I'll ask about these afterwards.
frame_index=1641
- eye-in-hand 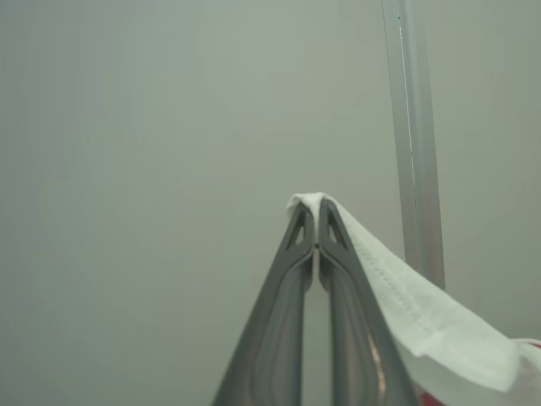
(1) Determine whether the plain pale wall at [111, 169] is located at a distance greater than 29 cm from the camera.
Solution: Yes.
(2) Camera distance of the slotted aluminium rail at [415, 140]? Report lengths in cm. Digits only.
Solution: 45.8
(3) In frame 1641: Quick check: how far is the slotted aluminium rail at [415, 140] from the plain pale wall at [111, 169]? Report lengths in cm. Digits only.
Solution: 48.3
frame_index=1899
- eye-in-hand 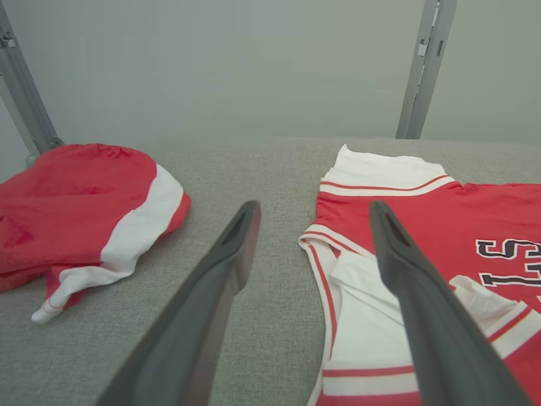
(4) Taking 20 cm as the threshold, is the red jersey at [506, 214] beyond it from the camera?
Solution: Yes.
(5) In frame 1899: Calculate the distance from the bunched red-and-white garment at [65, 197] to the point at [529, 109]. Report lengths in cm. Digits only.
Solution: 102.4
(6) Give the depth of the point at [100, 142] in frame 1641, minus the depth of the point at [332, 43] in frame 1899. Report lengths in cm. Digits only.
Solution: -23.1
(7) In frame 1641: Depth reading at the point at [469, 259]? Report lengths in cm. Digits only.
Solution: 46.5
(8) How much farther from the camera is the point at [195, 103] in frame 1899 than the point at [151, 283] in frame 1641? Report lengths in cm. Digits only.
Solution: 33.0
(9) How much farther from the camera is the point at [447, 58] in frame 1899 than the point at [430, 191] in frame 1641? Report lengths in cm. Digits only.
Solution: 16.1
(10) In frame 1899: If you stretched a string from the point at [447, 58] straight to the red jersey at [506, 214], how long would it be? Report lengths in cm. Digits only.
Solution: 55.5
